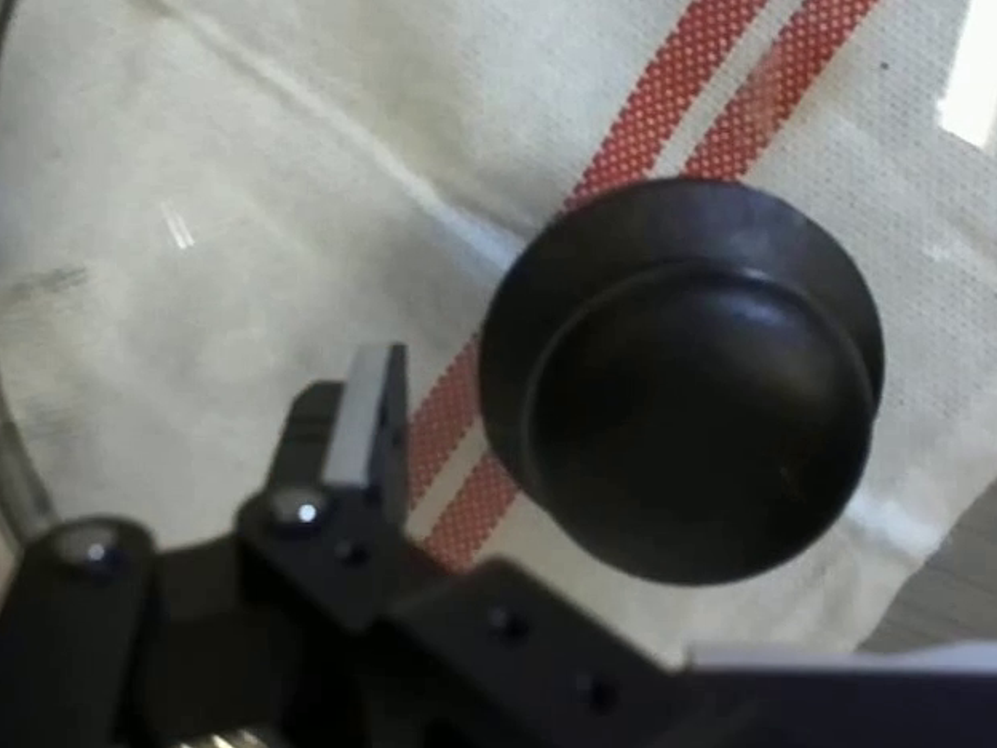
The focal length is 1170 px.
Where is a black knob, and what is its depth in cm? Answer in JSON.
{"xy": [681, 346], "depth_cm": 15.6}
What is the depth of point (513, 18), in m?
0.196
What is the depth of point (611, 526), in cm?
16.4
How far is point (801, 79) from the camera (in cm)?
19.6
